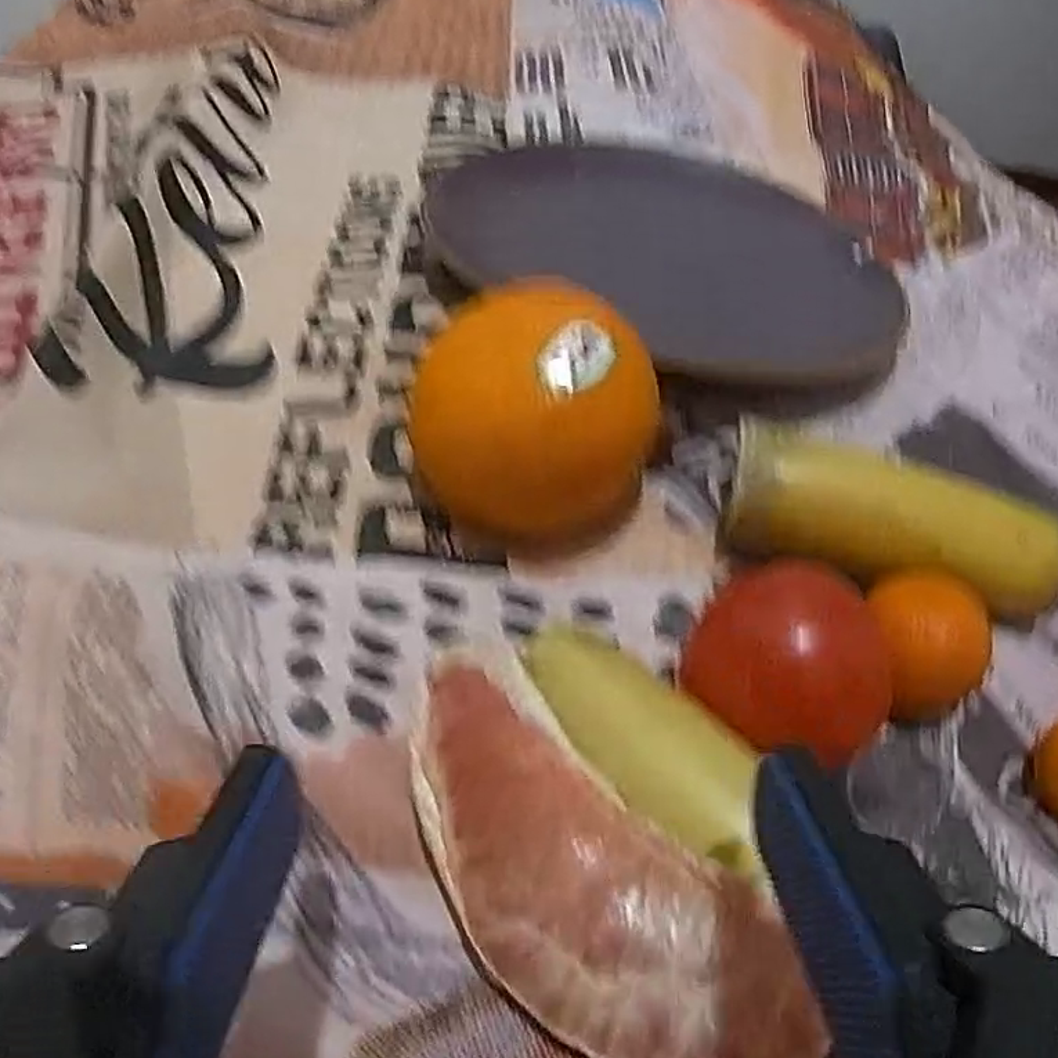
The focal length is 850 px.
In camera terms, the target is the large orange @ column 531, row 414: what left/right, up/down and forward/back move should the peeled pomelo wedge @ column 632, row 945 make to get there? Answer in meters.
0.017 metres left / 0.098 metres up / 0.070 metres forward
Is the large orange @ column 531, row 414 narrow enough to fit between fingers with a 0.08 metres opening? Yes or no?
yes
